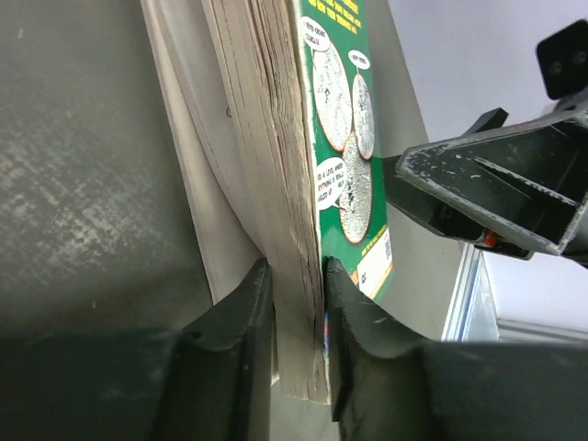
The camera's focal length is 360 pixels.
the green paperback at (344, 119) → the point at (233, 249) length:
8 cm
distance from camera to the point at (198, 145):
14 cm
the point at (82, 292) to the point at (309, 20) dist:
13 cm
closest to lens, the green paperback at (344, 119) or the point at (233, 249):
the point at (233, 249)
